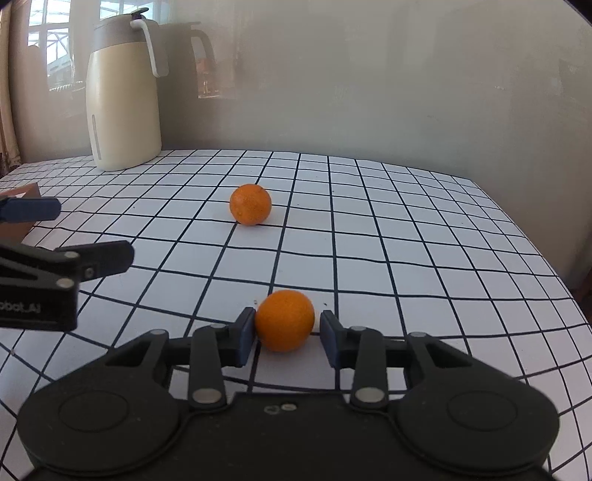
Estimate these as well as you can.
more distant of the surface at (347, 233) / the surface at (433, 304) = surface at (347, 233)
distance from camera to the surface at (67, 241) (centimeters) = 23
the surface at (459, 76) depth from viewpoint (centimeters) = 37
